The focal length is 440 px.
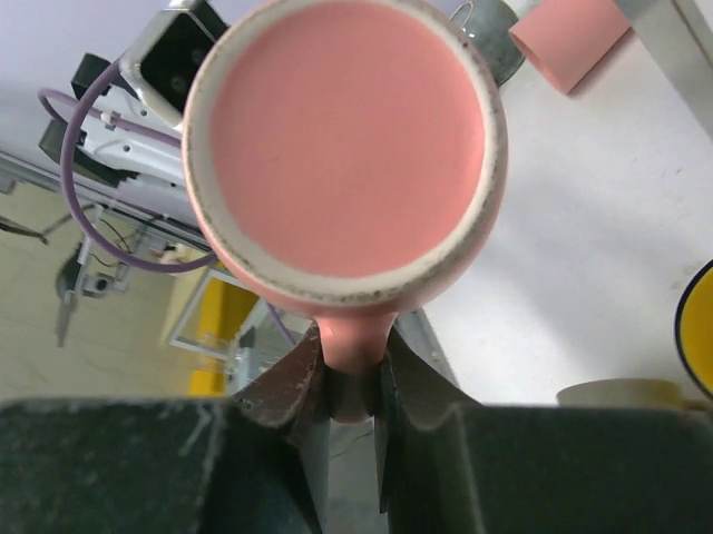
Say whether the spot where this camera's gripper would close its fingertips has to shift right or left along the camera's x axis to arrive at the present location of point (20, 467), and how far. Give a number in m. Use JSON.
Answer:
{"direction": "left", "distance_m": 0.023}

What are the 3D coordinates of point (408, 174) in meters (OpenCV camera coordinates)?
(0.009, -0.017, 0.078)

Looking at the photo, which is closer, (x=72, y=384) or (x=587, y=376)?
(x=587, y=376)

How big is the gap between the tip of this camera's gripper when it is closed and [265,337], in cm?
87.4

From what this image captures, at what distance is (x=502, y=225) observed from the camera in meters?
0.45

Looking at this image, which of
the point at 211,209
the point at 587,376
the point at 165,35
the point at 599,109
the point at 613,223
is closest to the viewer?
the point at 211,209

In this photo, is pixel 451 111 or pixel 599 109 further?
pixel 599 109

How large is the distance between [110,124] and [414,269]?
389 millimetres

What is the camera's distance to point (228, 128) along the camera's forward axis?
7.8 cm

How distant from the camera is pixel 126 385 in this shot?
2.50 metres

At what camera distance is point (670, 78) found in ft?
0.67

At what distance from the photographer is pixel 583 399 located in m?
0.25

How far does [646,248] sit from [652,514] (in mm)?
349

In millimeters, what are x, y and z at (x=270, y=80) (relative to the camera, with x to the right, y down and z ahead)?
(-16, -35, 79)

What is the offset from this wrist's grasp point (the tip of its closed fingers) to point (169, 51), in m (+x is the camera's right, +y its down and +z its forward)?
(-0.093, -0.127, 0.065)

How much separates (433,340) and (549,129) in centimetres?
25.4

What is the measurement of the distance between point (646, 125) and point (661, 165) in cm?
4.7

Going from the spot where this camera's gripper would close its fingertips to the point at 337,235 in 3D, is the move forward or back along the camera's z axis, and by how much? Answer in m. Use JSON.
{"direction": "back", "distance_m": 0.072}

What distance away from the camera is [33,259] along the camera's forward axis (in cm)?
243.1

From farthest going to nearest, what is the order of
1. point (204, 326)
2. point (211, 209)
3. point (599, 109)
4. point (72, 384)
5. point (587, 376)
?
point (204, 326) > point (72, 384) > point (599, 109) > point (587, 376) > point (211, 209)

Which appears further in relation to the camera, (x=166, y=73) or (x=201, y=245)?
(x=201, y=245)

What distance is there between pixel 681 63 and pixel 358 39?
0.19 metres

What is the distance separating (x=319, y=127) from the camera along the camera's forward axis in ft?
0.26

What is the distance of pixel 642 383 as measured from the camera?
0.24 metres

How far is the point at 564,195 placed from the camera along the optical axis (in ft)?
1.31

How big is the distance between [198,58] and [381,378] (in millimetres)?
209

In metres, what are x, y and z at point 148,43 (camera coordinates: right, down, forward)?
(-0.103, -0.111, 0.210)
